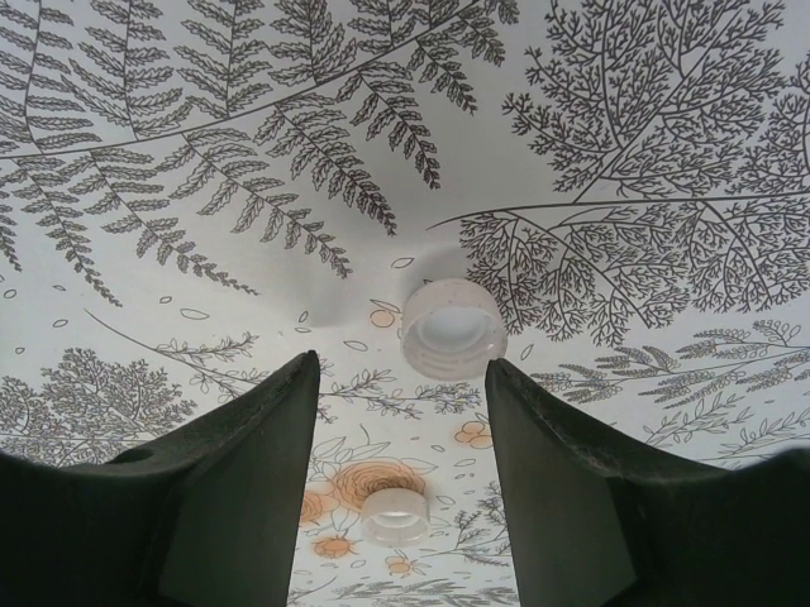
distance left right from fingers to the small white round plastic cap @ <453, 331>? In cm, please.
1.6 cm right
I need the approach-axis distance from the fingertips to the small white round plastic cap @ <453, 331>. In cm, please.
0.9 cm
